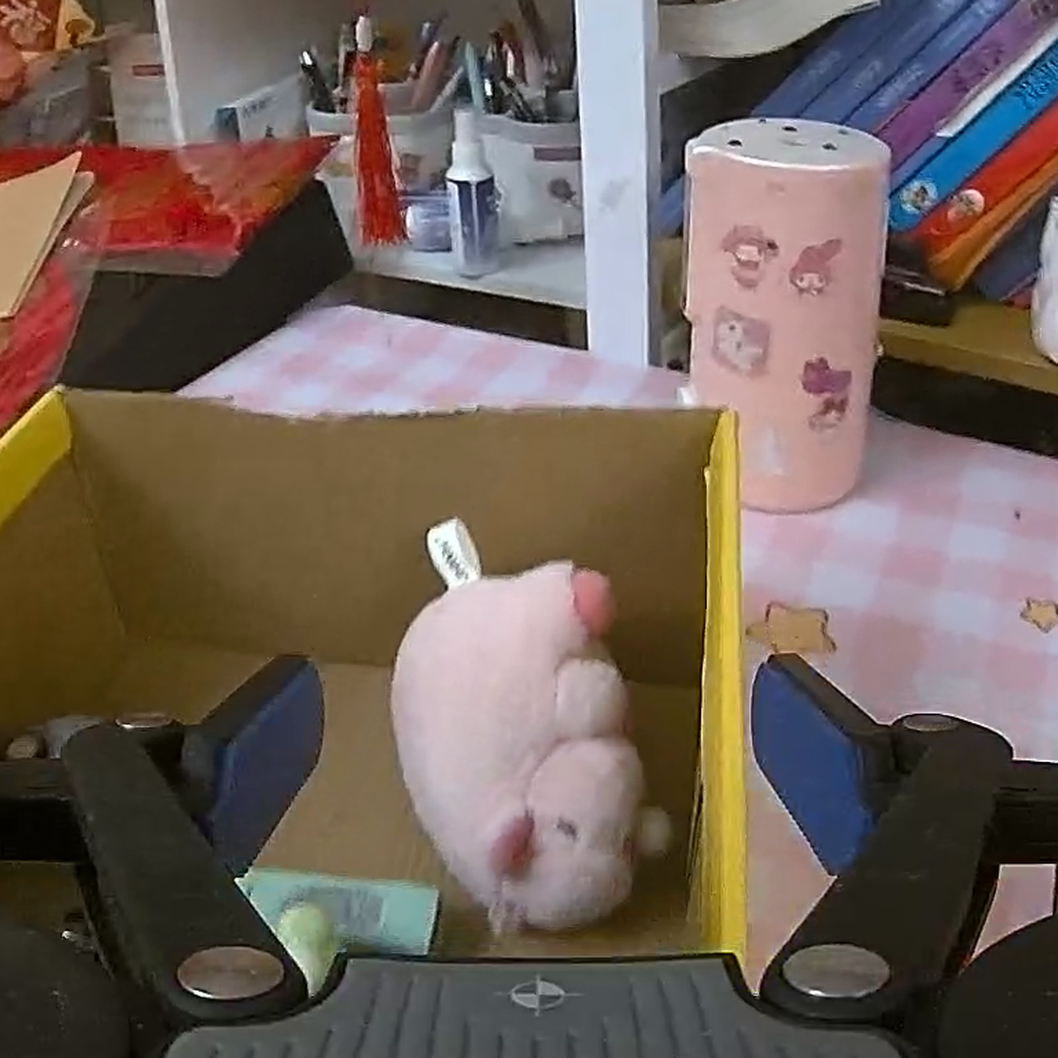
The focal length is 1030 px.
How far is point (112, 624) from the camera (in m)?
0.372
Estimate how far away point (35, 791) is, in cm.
8.0
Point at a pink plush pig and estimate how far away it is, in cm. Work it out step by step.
Pixel: (535, 754)
Edge pixels: (402, 779), (626, 726)
Size in the image = √((626 - 402)² + (779 - 726)²) = 230 px
Real size ≈ 6.5 cm
Depth = focal length · real size / size in the image = 1030 · 6.5 / 230 = 29.1 cm
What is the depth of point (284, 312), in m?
0.655
